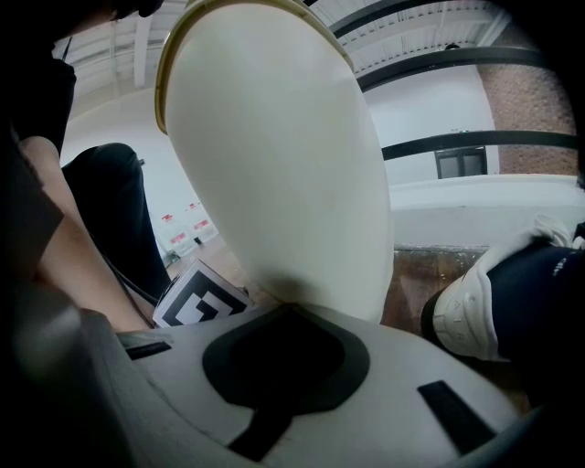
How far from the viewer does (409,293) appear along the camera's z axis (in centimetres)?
22.3

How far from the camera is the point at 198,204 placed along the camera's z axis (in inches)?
72.06

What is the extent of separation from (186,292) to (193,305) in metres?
0.01

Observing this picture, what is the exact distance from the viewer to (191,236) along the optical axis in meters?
1.73

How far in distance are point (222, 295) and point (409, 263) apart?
0.39 m

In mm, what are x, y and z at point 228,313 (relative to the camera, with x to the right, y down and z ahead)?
(-59, 75, 112)

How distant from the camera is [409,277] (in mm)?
252

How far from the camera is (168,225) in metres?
1.54

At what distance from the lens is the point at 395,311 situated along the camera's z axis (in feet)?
0.69

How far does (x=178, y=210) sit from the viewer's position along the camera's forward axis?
1654 mm

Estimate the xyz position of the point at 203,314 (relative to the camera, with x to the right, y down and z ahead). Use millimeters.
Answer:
(-78, 72, 98)

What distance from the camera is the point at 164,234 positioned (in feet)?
4.89

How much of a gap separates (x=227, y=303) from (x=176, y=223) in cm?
217.9

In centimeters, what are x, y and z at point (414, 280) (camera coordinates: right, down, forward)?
(27.4, 10.7, 24.2)

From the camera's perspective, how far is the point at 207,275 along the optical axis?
0.345ft
